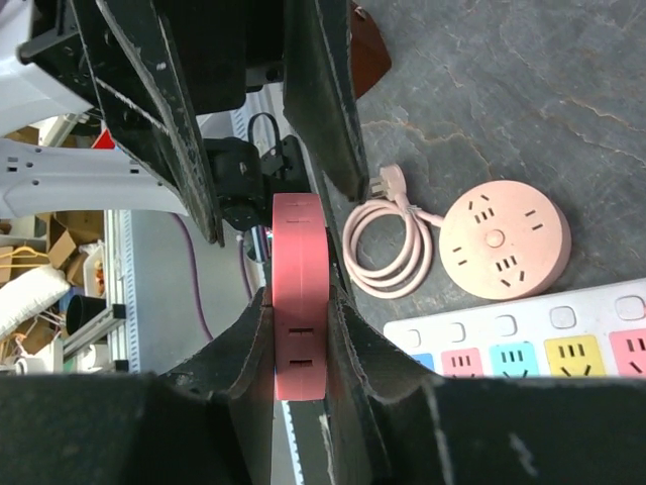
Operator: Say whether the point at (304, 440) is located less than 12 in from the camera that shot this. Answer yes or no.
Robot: no
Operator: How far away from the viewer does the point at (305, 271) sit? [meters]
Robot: about 0.125 m
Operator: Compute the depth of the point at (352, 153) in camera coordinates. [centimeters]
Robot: about 14.5 cm
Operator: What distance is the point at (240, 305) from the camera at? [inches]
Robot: about 23.9 in
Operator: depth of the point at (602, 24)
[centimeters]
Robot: about 36.8 cm
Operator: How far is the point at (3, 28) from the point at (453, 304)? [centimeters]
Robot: about 40.3 cm
